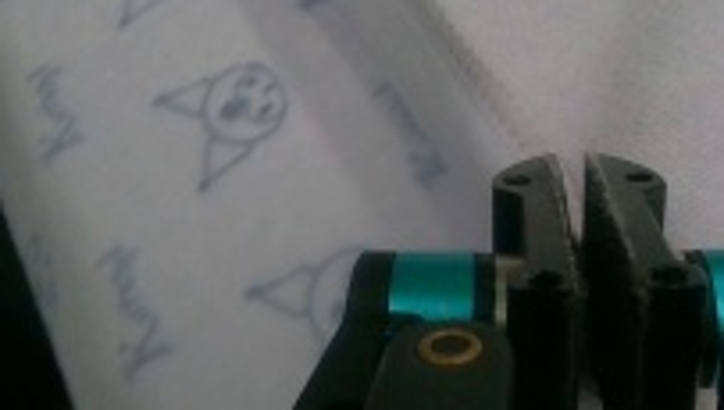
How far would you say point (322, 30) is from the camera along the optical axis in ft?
0.551

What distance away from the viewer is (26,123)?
180 millimetres

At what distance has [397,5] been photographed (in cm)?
16.2

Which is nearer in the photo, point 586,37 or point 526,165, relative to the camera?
point 526,165

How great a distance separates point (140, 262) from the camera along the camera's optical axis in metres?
0.147

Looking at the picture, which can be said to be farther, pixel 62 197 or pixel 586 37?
pixel 62 197

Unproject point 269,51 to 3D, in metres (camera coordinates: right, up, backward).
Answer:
(-0.019, 0.033, -0.170)

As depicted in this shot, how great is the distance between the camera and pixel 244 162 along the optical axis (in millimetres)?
154

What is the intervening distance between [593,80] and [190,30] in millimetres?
90

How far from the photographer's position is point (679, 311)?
0.071 meters

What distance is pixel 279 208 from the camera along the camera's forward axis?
14.4cm

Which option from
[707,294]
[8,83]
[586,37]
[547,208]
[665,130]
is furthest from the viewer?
[8,83]

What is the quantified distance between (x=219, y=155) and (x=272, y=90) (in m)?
0.018

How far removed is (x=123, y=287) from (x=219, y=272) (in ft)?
0.060

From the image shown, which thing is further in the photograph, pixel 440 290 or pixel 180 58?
pixel 180 58

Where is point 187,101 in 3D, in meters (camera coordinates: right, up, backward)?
(-0.035, 0.022, -0.170)

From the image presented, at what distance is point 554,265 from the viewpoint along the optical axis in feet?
0.262

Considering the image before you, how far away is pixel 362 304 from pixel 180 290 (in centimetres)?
6.7

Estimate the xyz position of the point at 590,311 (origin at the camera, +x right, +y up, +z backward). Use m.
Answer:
(0.027, -0.013, -0.090)

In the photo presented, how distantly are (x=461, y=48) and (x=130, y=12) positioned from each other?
0.082m

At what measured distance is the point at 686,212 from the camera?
0.371 ft

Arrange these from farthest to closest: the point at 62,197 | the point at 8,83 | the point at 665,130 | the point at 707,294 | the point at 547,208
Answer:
the point at 8,83
the point at 62,197
the point at 665,130
the point at 547,208
the point at 707,294

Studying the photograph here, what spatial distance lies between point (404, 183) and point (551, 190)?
0.045 metres
